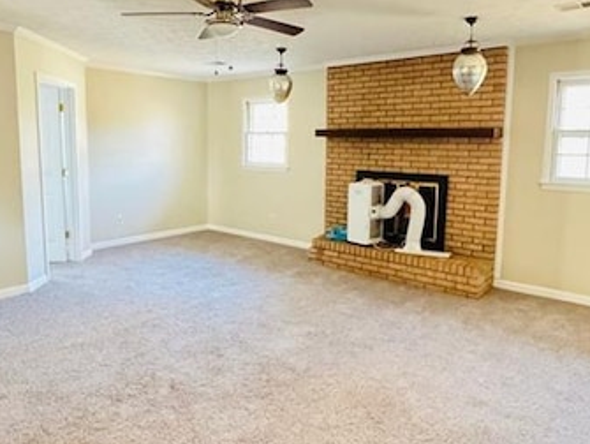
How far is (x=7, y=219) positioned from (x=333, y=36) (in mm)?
3395

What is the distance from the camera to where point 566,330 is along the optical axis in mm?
3811

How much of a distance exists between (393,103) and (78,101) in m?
3.66

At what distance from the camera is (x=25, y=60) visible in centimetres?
439

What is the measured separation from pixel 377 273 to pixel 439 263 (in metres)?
0.72

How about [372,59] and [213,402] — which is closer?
[213,402]

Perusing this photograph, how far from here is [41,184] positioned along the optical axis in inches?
192

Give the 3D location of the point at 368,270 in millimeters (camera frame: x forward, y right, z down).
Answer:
(5341, 815, 516)

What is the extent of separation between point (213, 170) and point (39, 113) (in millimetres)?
3075

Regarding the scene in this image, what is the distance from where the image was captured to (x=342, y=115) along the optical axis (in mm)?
5899

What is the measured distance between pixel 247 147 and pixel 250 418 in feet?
16.7

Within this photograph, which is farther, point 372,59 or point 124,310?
point 372,59

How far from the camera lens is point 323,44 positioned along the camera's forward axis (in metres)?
4.78

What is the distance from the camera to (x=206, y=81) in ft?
24.1

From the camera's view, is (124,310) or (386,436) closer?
(386,436)

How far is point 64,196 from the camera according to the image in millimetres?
5753

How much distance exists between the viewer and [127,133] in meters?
6.46

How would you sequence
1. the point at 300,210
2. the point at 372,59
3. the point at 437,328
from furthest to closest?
the point at 300,210
the point at 372,59
the point at 437,328

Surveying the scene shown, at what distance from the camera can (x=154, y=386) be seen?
9.47 ft

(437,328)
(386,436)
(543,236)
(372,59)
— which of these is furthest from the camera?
(372,59)

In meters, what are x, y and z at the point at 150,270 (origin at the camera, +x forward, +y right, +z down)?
(5.35, -1.59, 0.52)

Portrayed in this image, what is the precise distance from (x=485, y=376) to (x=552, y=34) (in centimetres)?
302

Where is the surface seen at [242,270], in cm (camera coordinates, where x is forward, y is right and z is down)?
(542, -59, 52)
